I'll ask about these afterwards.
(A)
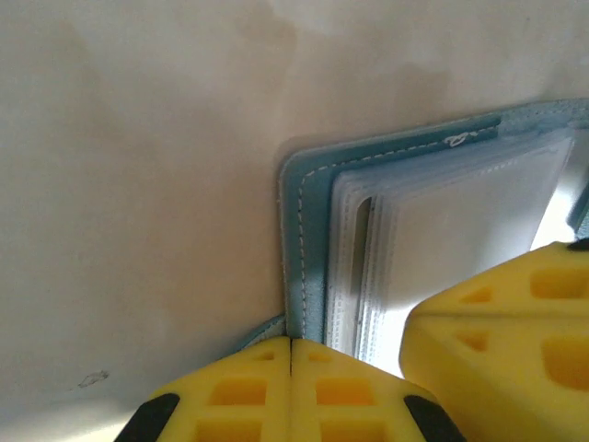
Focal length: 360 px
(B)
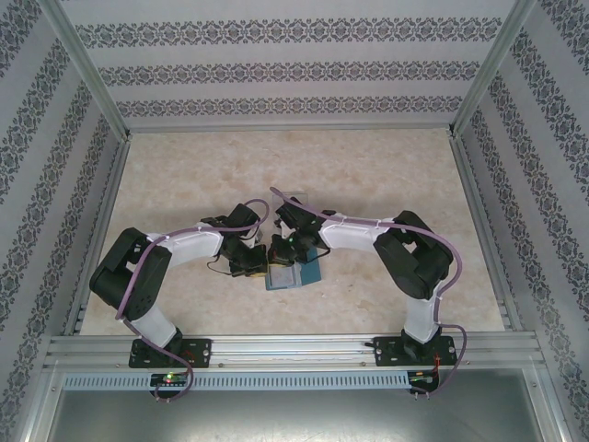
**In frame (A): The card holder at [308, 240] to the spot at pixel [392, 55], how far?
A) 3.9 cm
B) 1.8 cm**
A)

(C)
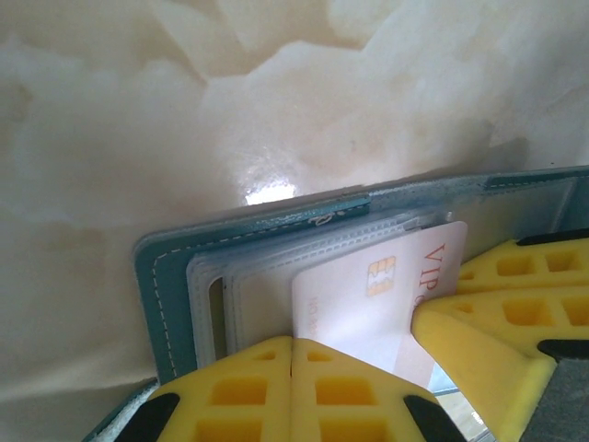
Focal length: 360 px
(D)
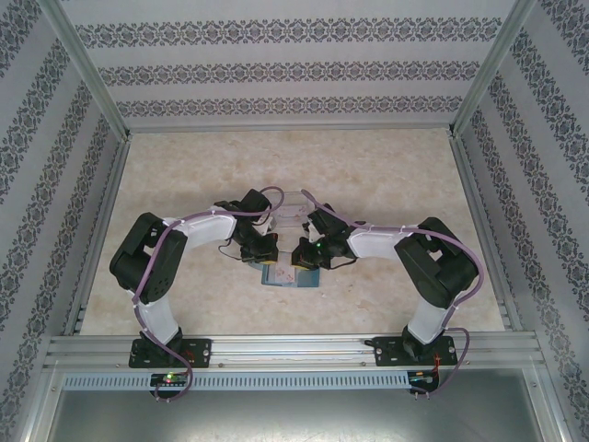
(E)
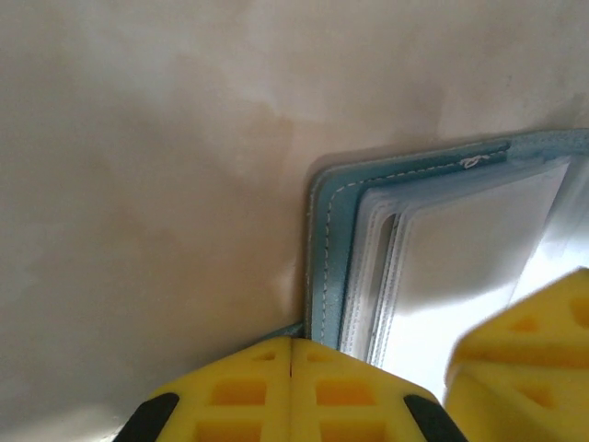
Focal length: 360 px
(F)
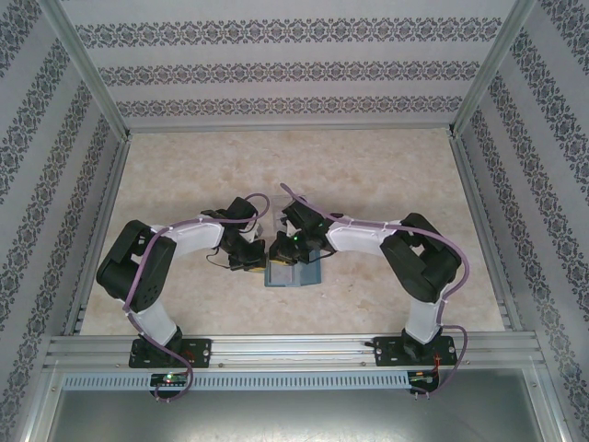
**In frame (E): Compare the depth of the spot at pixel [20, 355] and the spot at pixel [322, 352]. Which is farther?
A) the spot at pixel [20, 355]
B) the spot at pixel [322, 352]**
B)

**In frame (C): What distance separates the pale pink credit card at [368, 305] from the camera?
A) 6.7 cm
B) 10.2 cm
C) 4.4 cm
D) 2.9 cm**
B)

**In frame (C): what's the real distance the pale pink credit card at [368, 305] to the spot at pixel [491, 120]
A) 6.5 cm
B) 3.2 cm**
A)

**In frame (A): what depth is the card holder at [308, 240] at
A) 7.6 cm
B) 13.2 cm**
A)

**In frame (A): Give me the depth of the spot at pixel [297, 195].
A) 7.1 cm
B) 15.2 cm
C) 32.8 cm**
A)

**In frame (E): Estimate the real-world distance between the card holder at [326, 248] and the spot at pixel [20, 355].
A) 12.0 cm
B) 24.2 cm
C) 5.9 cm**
C)

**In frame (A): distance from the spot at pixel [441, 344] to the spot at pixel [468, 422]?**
1.3 cm.

